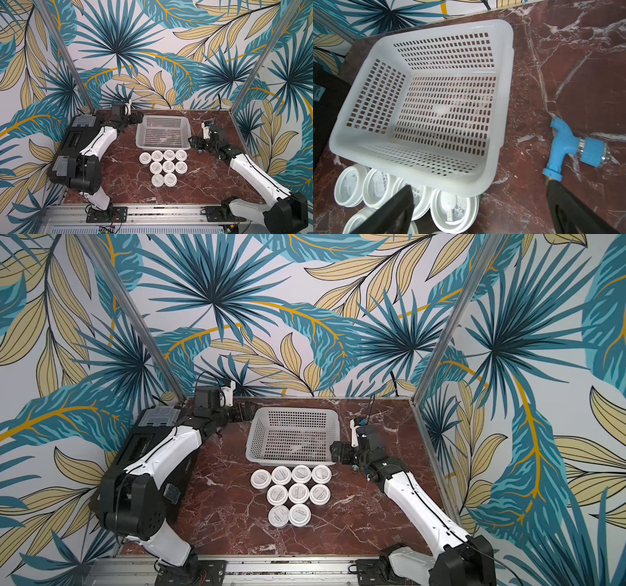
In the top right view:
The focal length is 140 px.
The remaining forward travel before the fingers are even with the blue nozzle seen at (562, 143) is 4.6 inches.
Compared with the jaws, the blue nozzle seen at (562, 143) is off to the right.
